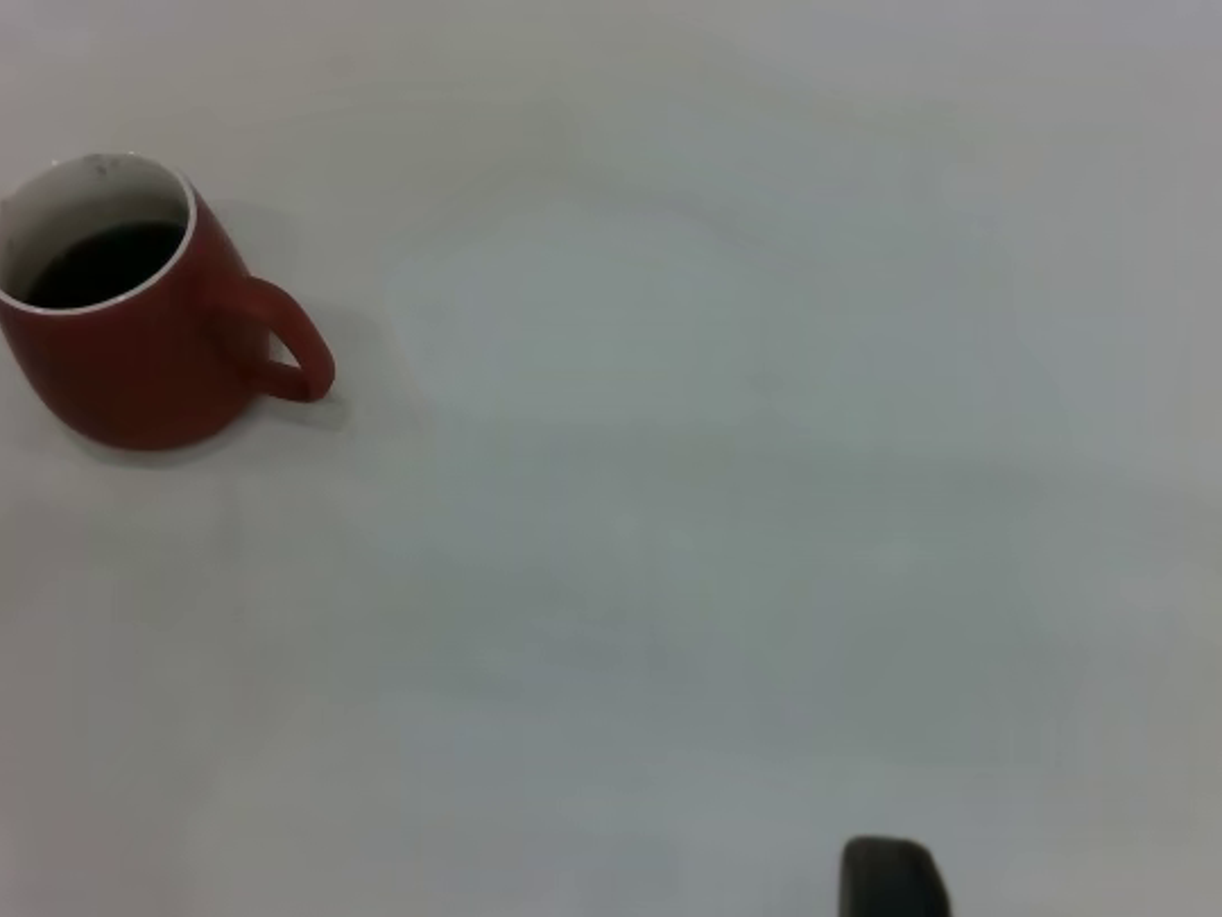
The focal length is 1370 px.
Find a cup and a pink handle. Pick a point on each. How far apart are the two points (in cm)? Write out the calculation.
Cup: at (148, 367), depth ≈ 53.2 cm
Pink handle: at (252, 300), depth ≈ 52.8 cm
Difference across the image ≈ 4.8 cm
Depth difference = 53.2 - 52.8 = 0.4 cm
Straight-line distance = √(difference across the image² + depth difference²) = √(4.8² + 0.4²) = 4.8 cm
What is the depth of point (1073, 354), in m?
0.60
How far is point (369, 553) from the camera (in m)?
0.55
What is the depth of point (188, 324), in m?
0.53
